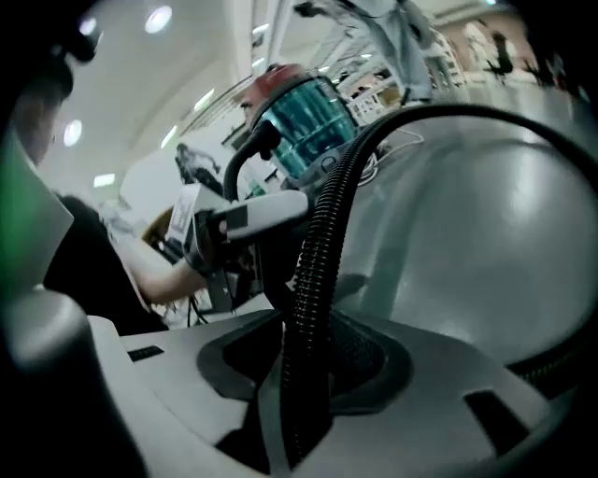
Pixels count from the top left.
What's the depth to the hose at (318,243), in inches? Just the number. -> 3.9
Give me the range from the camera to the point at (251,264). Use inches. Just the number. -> 6.4
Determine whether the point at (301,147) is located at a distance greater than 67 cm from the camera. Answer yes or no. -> No
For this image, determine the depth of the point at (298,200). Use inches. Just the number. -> 4.4
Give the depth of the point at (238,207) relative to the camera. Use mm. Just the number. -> 118
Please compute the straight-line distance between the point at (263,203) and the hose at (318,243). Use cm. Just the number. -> 5.7
